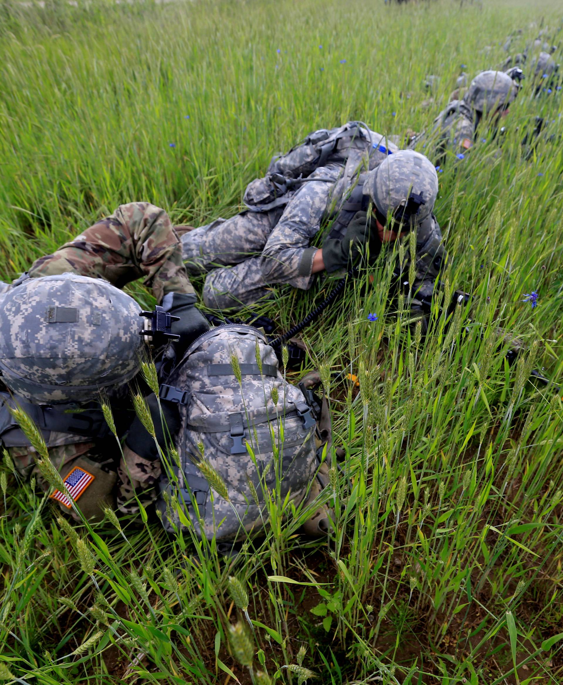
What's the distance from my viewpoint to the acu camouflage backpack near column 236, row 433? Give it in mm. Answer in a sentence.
The camera sees the acu camouflage backpack near column 236, row 433 at a depth of 908 millimetres.

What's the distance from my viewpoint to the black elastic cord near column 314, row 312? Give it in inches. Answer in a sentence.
Along the camera's viewing axis, the black elastic cord near column 314, row 312 is 51.2 inches out.

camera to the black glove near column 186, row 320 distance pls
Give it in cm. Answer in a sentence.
The distance from the camera to the black glove near column 186, row 320 is 108.7 centimetres.

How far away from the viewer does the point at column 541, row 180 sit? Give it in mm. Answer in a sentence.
The range from the camera to the point at column 541, row 180 is 1354 millimetres.

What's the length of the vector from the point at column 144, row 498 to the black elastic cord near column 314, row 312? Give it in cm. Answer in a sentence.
The actual distance between the point at column 144, row 498 and the black elastic cord near column 314, row 312 is close to 60.8 centimetres.

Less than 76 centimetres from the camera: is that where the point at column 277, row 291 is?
No.

